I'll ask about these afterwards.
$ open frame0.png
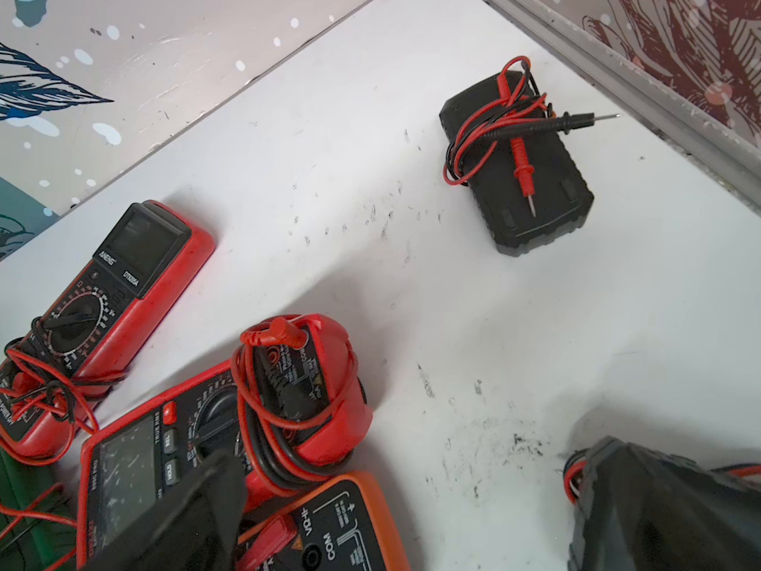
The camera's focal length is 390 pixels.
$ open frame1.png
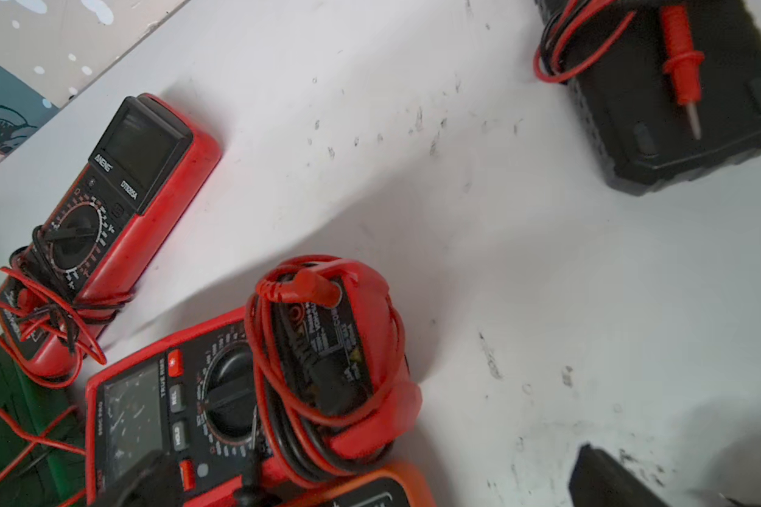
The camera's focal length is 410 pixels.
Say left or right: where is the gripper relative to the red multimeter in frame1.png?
Right
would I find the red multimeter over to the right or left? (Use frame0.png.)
Left
